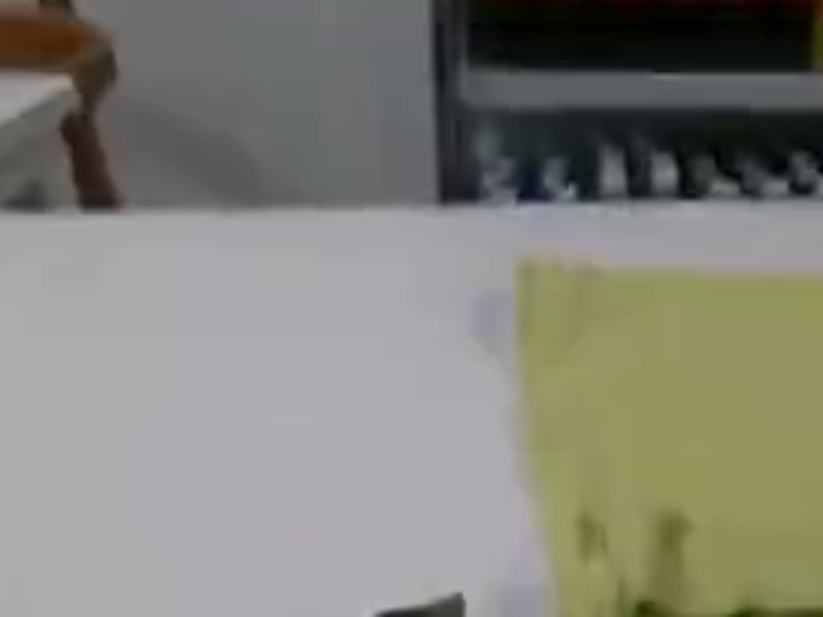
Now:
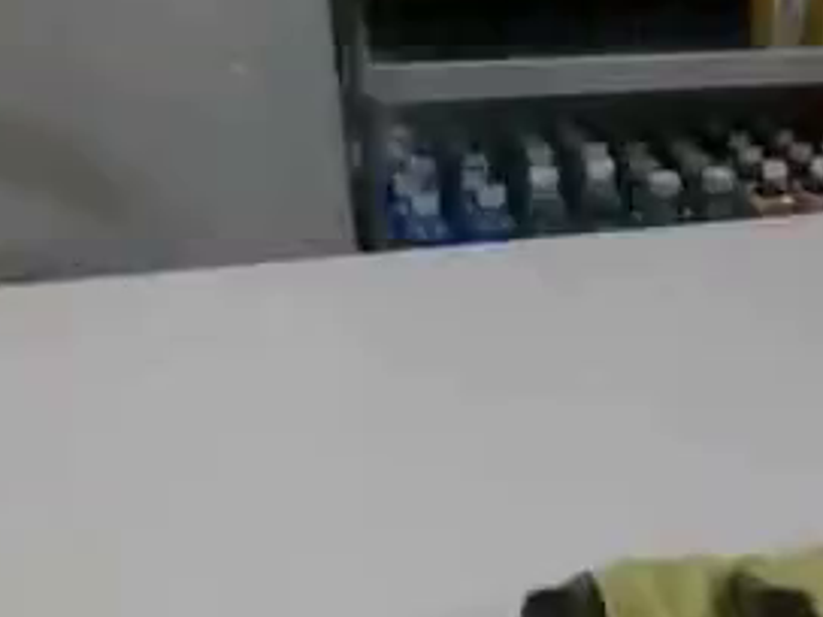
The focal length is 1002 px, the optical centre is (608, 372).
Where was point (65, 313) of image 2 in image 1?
[199, 232]
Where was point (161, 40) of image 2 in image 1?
[291, 45]
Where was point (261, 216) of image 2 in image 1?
[366, 206]
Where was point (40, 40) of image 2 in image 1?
[188, 40]
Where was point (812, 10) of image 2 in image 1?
out of view
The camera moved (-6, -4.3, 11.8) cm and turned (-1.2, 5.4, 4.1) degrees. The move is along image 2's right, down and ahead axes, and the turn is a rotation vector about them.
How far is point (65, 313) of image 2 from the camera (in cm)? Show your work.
Match in image 1: (199, 232)
Lens distortion: small
Without the rotation = (199, 232) rotated by (1.2, -5.4, -4.1) degrees = (72, 238)
Disparity in y = 238 - 313 = -75 px
Pixels from centre = 238 - 372 = -134 px
Depth = (focal length * move down - pixels from centre * move ahead) / disparity = (1002 * (-4.3) - (-134) * 11.8) / (-75) = (-4308.6 - (-1581.2)) / (-75) = -2727.4 / (-75) = 36.4 cm
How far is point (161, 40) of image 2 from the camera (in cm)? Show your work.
Match in image 1: (291, 45)
Lens distortion: small
Without the rotation = (291, 45) rotated by (1.2, -5.4, -4.1) degrees = (156, 37)
Disparity in x = 156 - 161 = -5 px, too small to triangulate
Depth by eye ~ 151.7 cm
